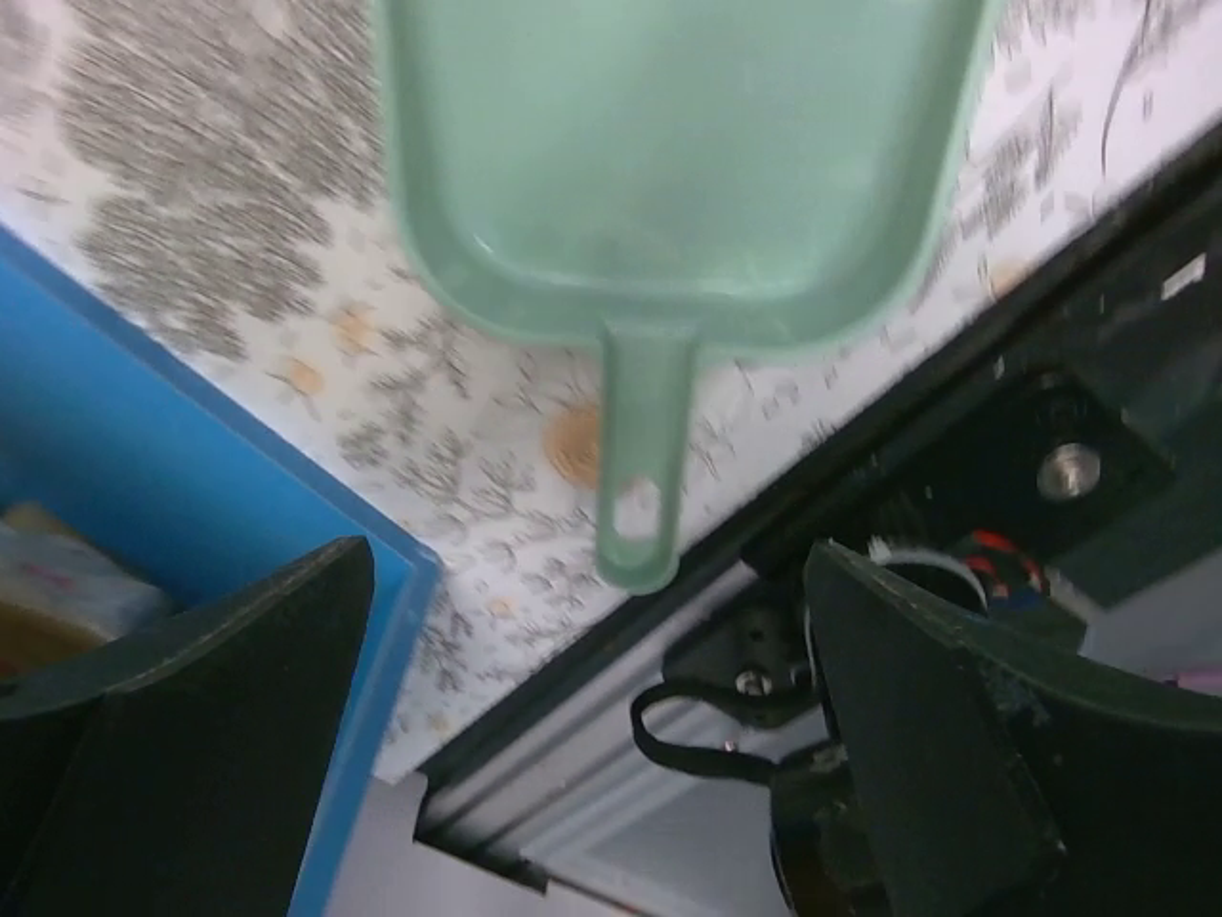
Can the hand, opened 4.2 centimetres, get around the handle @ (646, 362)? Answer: yes
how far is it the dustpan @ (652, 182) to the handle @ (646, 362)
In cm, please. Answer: 5.0 centimetres
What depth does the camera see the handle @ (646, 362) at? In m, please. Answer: Somewhere near 0.212 metres.
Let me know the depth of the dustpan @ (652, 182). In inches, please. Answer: Maybe 8.2 inches.
